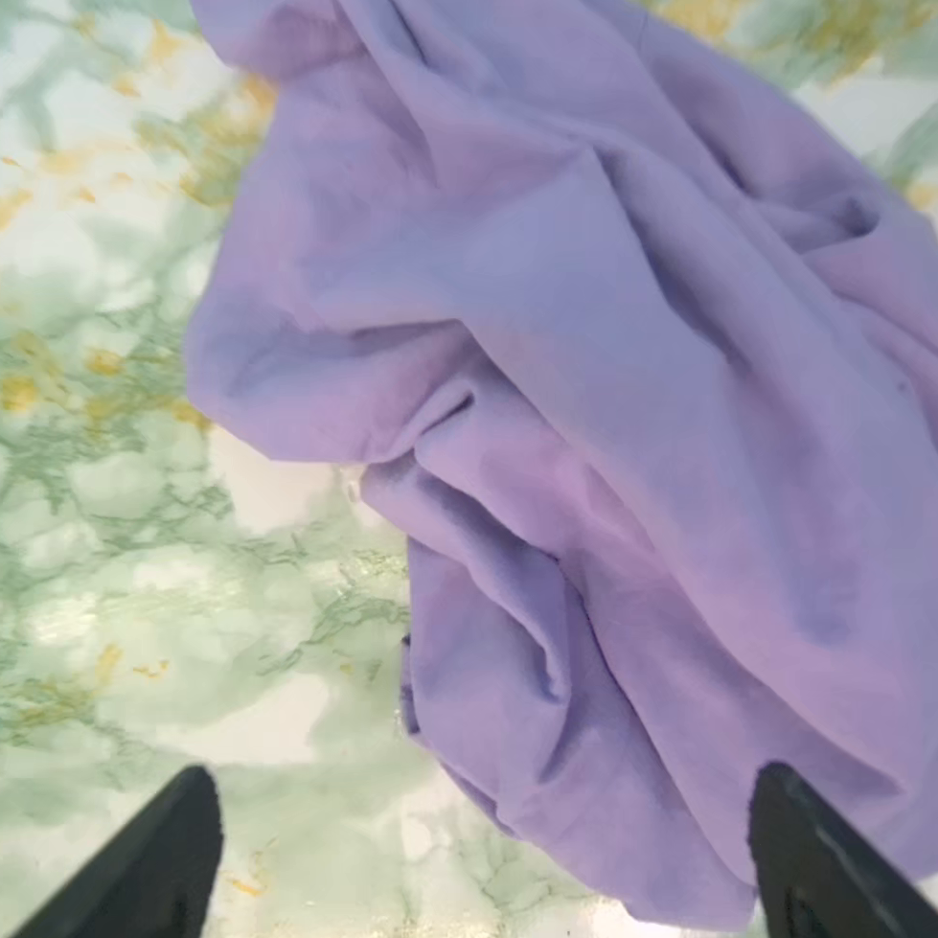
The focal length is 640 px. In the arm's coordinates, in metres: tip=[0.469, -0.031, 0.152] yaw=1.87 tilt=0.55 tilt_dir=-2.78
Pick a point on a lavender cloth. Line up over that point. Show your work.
Lavender cloth: at (607, 322)
Where the gripper would land: (484, 635)
Offset right in the image: about 0.031 m
Offset up in the image: about 0.079 m
Image right, in the arm's axes = (cos(yaw), sin(yaw)) = (cos(1.87), sin(1.87)) = (-0.295, 0.956)
Image up, in the arm's axes = (-sin(yaw), cos(yaw)) = (-0.956, -0.295)
Move = offset right * image right + offset up * image up = 0.031 * (-0.295, 0.956) + 0.079 * (-0.956, -0.295) = (-0.085, 0.006) m
New position = tip + move = (0.469, -0.031) + (-0.085, 0.006) = (0.384, -0.025) m
Length of the move = sqrt((-0.085)^2 + 0.006^2) = 0.085 m
Lined up to begin with (within 0.02 m)? 0.085 >= 0.02, so no
